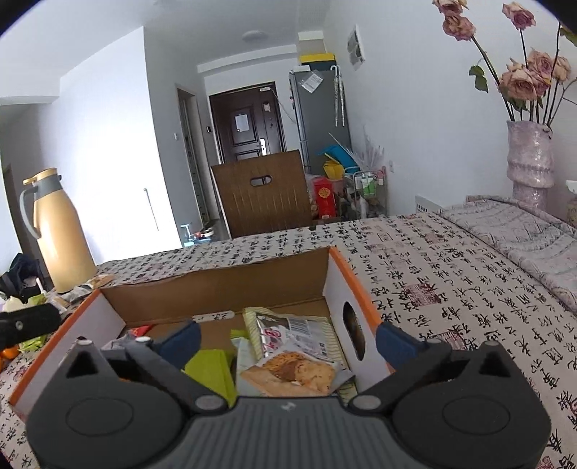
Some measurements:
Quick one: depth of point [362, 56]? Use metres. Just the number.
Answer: 1.582
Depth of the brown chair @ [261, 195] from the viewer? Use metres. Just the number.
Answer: 1.121
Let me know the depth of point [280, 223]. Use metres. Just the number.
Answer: 1.172
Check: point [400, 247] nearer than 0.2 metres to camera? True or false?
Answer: False
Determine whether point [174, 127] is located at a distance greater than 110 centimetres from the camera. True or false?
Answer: True
